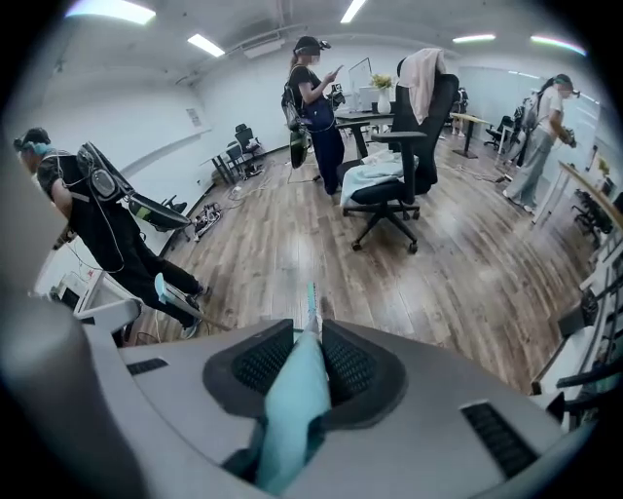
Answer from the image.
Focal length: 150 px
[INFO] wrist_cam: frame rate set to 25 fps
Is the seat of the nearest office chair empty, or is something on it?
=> Light-coloured cloth is lying on it
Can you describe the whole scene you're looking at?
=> I see a bright office-like room with white walls, ceiling lights and a wooden floor, viewed through a round wide-angle lens. Several people wearing headgear are standing around the room, some with gear on their backs. There are desks, office chairs and cables around them, and a grey gripper with a teal part fills the bottom of the view.
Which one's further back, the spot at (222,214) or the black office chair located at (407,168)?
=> the spot at (222,214)
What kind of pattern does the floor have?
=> The floor has a wood-grain plank pattern.
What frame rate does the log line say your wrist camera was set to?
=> 25 fps
